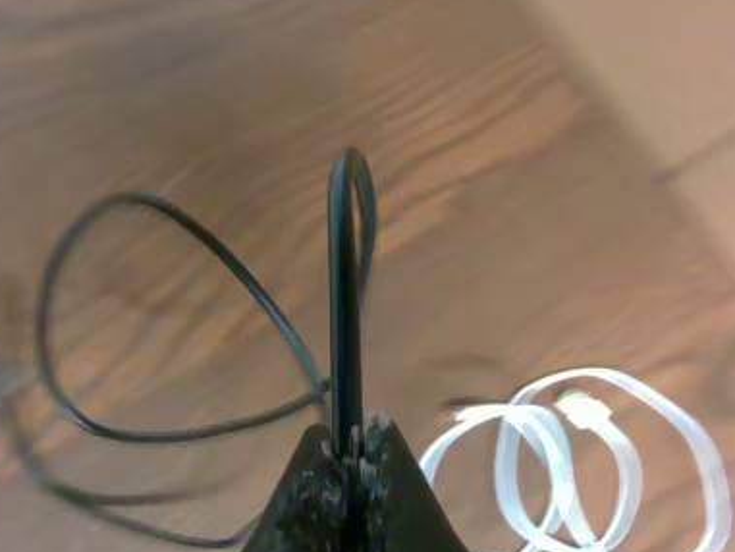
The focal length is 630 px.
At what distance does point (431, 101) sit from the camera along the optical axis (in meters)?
0.48

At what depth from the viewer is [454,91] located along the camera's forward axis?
1.593ft

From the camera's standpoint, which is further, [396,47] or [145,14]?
[396,47]

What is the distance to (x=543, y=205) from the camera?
1.548ft

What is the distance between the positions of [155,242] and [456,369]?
0.21 meters

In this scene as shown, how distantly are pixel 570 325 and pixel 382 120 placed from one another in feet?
0.65

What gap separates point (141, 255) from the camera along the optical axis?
389mm

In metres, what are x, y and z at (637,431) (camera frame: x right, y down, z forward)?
(0.182, 0.105, 0.433)

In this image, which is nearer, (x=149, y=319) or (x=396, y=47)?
(x=149, y=319)

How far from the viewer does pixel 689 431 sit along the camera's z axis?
1.450ft

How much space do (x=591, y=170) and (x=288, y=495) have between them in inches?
18.48

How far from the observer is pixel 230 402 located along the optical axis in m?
0.38

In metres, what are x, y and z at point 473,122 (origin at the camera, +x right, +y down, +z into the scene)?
(0.081, -0.118, 0.481)

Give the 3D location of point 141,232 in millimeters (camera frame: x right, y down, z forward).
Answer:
(-145, -28, 394)

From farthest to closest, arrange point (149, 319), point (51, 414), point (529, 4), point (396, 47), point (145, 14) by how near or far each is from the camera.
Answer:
point (529, 4) > point (396, 47) > point (145, 14) > point (149, 319) > point (51, 414)

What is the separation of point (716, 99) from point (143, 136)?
392mm

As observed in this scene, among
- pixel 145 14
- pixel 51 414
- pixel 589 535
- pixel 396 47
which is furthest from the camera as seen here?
pixel 396 47

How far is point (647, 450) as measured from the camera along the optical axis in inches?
16.94

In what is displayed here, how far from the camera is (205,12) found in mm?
455

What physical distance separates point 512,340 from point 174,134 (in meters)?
0.27

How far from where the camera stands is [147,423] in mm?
361

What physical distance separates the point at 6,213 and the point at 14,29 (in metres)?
0.14

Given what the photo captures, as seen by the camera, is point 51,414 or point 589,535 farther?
point 589,535
